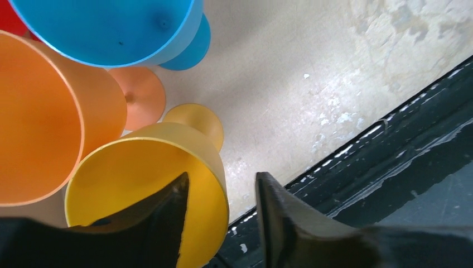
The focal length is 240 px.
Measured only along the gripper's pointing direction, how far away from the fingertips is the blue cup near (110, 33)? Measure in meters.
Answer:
0.070
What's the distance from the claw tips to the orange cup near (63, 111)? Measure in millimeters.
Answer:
136
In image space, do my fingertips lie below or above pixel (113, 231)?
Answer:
above
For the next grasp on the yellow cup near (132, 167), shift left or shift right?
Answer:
left
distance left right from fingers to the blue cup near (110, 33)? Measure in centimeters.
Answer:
left 7.6
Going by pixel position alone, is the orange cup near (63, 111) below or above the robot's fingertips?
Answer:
above
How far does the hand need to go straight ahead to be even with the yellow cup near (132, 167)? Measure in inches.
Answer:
0.6
